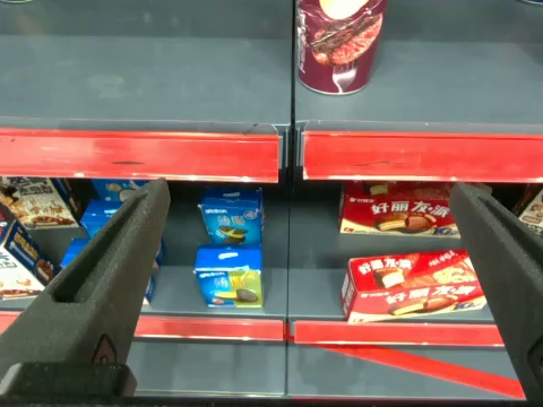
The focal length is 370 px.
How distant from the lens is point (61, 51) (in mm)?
388

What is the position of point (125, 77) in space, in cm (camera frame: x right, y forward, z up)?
(-14.1, 36.3, 12.2)

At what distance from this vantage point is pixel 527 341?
83 mm

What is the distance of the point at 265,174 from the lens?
31.9 cm

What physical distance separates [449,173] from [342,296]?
0.381 metres

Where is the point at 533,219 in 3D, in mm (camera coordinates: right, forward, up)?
(457, 628, -29)

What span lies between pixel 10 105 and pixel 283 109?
239 mm

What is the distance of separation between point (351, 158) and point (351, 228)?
42.7cm

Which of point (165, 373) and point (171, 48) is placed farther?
point (165, 373)

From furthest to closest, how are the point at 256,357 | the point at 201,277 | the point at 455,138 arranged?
the point at 256,357
the point at 201,277
the point at 455,138

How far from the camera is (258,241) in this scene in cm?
65.6

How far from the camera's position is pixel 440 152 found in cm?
29.8

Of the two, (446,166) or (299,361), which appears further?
(299,361)

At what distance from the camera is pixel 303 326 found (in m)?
0.630

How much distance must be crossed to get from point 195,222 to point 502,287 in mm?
674

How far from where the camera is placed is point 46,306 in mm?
76

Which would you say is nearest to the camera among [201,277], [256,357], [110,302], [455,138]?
[110,302]

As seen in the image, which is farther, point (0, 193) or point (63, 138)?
point (0, 193)

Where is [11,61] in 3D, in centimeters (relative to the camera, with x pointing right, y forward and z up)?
(-25.6, 37.5, 14.1)

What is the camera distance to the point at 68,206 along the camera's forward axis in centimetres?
68.9

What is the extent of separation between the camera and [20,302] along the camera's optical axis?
645 mm

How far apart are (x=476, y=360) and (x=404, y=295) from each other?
0.429m

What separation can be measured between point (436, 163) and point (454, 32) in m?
0.183
